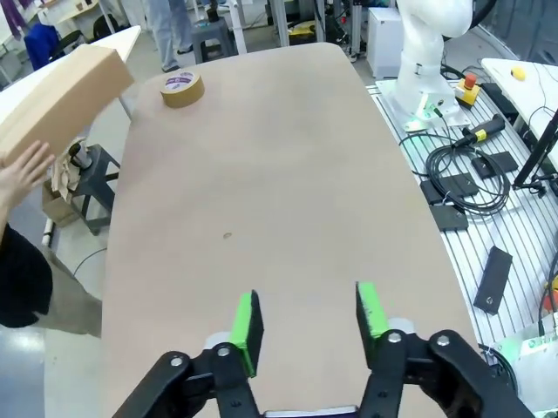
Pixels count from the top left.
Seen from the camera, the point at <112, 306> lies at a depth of 48.0 cm.
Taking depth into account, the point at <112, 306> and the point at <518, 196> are 96.5 cm apart.
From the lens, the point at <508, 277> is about 56.5 cm away.
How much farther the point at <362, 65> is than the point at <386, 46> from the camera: 37.0 cm.
